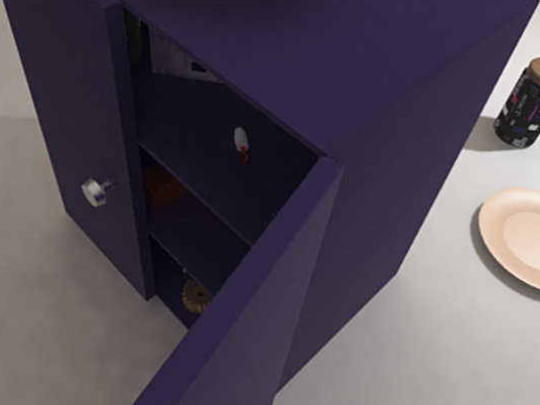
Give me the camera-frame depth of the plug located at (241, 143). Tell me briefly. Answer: Somewhere near 18.7 in.
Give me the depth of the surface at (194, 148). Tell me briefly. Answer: Somewhere near 18.8 in.
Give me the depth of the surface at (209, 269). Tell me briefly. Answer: Somewhere near 22.2 in.
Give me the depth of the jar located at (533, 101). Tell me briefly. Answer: Somewhere near 33.8 in.
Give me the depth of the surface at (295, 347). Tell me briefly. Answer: Somewhere near 21.9 in.
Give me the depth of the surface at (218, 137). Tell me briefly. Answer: Somewhere near 19.3 in.
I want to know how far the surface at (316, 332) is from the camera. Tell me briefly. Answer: Looks like 23.3 in.
